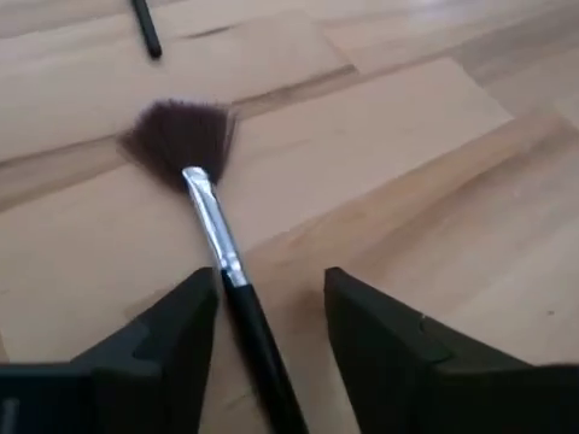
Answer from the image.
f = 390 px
Q1. Does the fan brush @ (206, 217) lie left or right of the jaws?
A1. left

Q2. Given the gripper's current pointing direction, how far ahead of the fingertips is the fan brush @ (206, 217)? (in millimetres) No need to be exact. Just the number.
A2. 11

Q3. As seen by the hand camera, should the hand move up or down to line up on the fan brush @ (206, 217)?
A3. up

